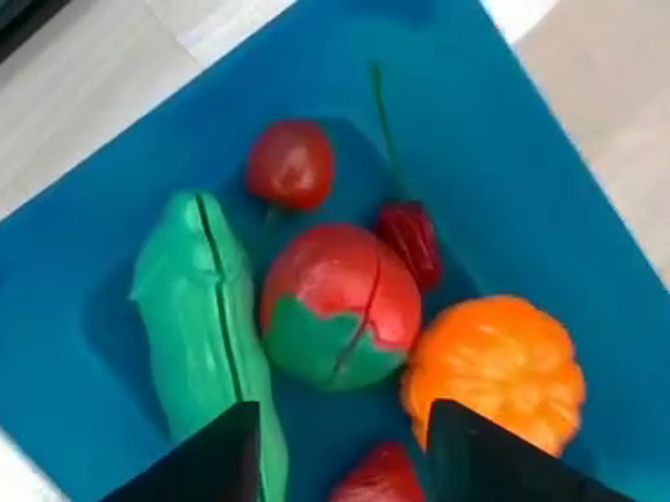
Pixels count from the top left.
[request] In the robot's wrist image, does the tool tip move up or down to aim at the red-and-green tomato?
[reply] up
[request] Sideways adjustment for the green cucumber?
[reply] left: 1.3 inches
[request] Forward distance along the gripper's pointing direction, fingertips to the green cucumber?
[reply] ~1.5 inches
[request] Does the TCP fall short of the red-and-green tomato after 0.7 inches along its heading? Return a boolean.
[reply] true
